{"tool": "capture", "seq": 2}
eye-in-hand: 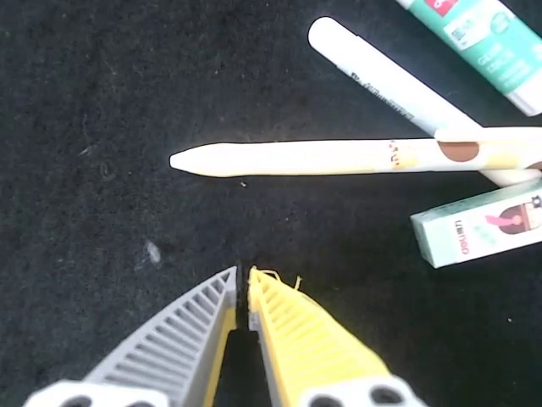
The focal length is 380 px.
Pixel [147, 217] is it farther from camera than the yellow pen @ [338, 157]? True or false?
True.

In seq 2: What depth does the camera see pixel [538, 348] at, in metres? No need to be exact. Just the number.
0.16

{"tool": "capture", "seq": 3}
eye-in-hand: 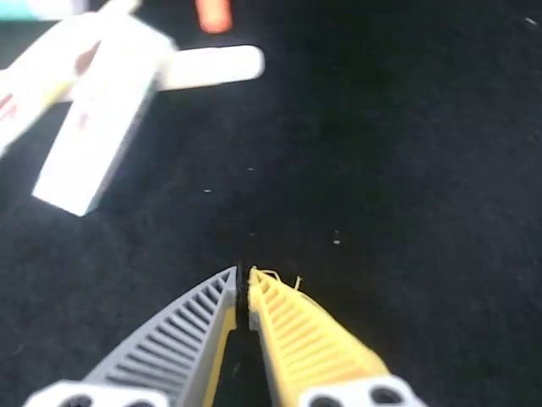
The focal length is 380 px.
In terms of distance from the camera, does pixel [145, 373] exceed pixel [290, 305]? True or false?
False.

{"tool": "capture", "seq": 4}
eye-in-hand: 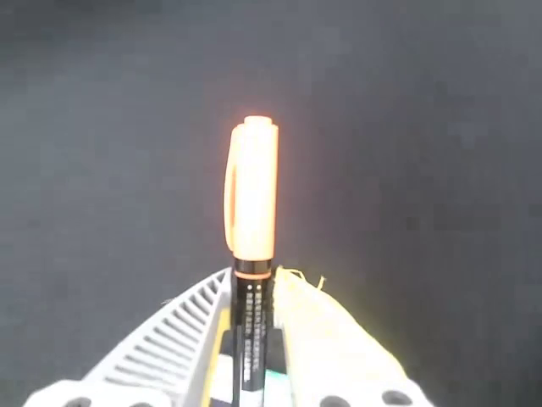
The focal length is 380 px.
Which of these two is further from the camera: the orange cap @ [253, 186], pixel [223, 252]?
pixel [223, 252]

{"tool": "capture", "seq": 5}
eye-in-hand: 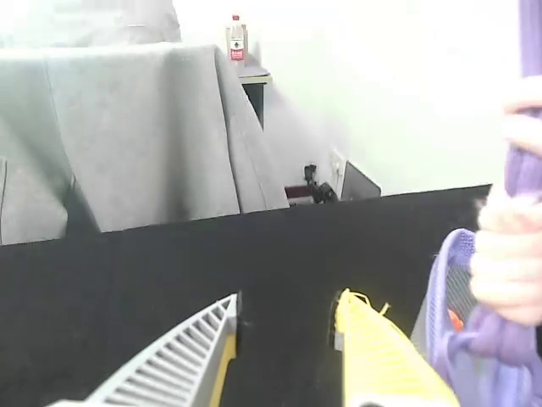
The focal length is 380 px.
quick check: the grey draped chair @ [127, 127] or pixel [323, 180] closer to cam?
grey draped chair @ [127, 127]

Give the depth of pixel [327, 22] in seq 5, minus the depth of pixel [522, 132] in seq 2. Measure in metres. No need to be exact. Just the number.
1.72

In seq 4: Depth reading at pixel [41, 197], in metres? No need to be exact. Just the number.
0.23

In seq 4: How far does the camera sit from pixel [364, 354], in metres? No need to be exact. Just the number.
0.09

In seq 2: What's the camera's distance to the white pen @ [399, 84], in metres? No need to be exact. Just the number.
0.14

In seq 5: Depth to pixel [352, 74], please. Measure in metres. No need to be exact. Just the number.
1.64

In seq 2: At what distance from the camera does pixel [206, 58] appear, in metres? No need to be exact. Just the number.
0.16

